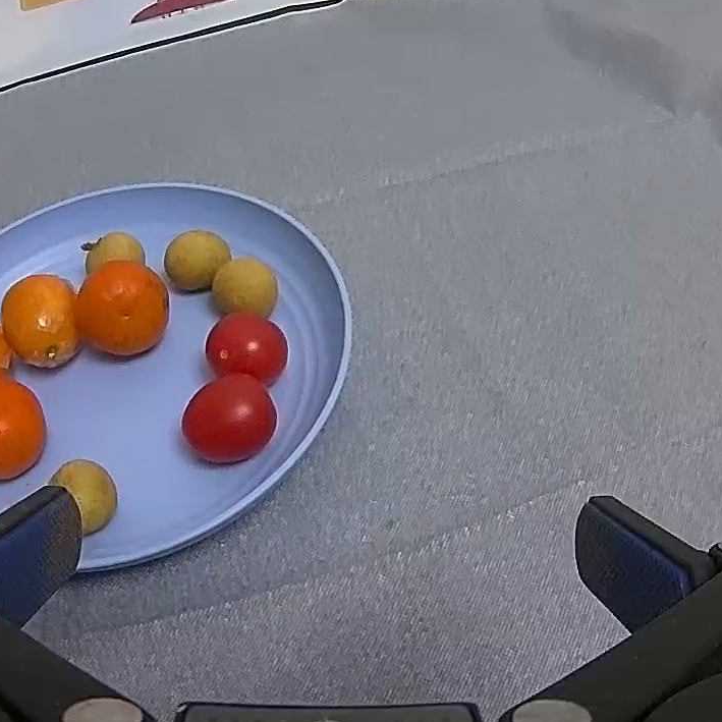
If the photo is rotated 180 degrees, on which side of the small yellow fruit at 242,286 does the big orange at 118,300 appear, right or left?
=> right
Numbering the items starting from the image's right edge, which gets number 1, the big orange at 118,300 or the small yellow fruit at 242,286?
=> the small yellow fruit
